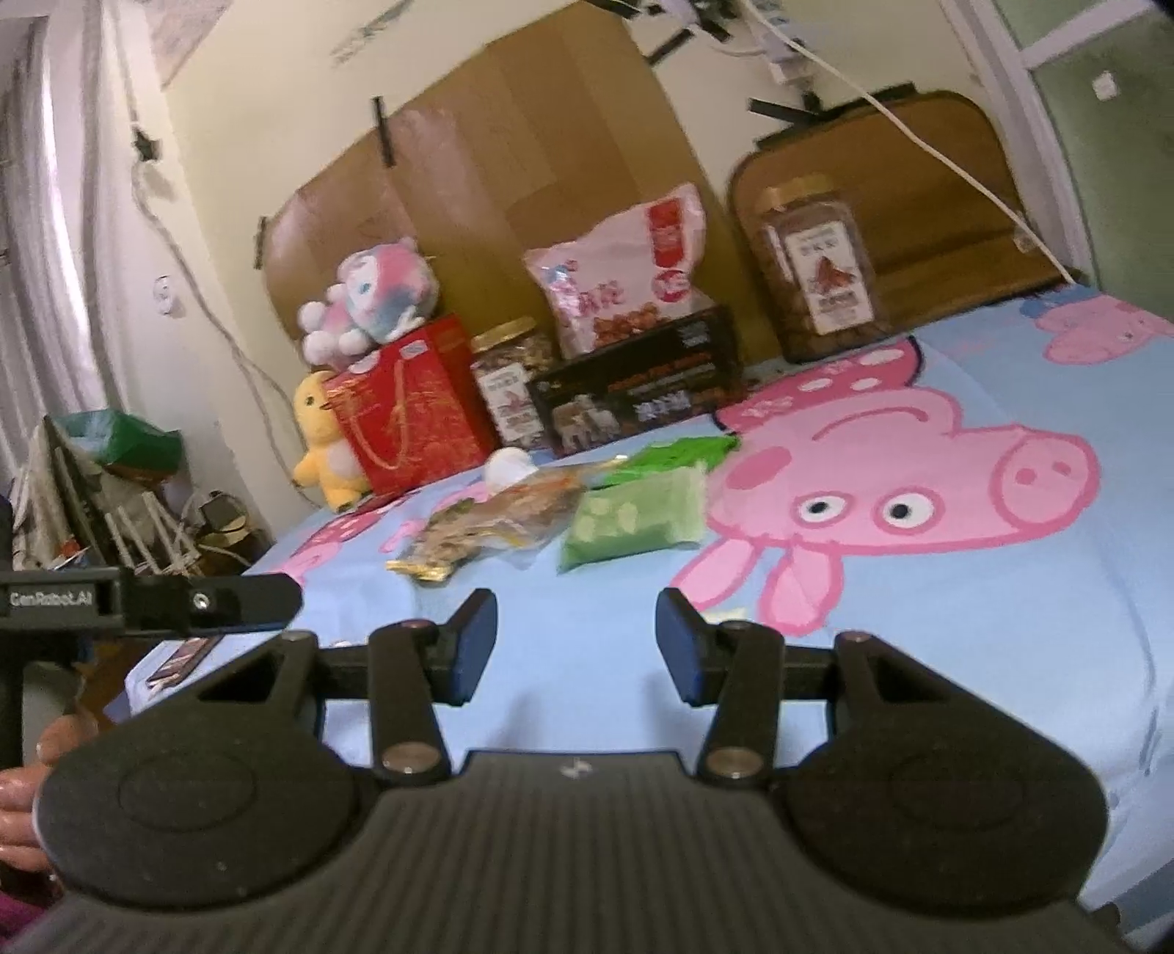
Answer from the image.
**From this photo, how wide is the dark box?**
Roughly 84 millimeters.

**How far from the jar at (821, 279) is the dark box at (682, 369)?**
Roughly 160 millimeters.

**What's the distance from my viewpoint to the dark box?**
Roughly 471 millimeters.

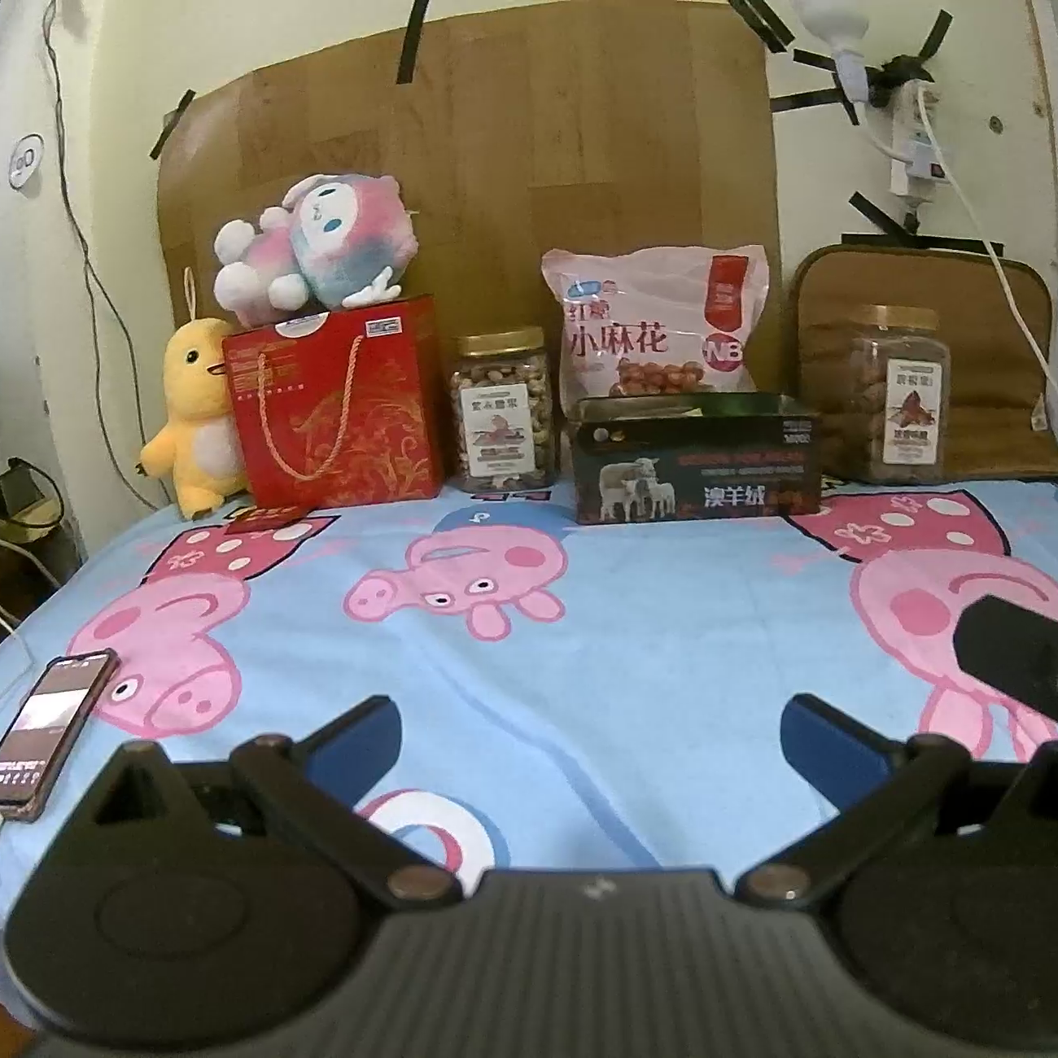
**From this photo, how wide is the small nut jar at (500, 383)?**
Roughly 94 millimeters.

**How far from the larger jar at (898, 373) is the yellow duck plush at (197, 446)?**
Roughly 712 millimeters.

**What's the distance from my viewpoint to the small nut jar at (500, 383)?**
Roughly 544 millimeters.

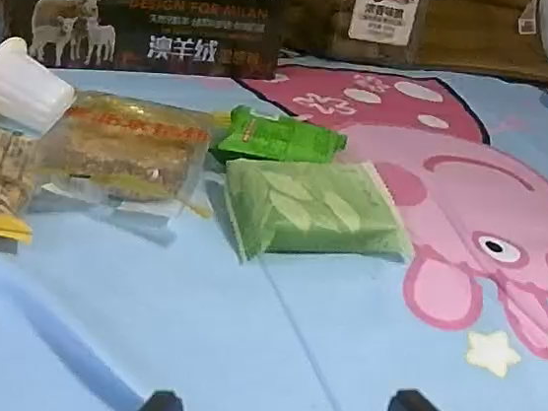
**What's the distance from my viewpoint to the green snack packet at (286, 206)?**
Roughly 332 millimeters.

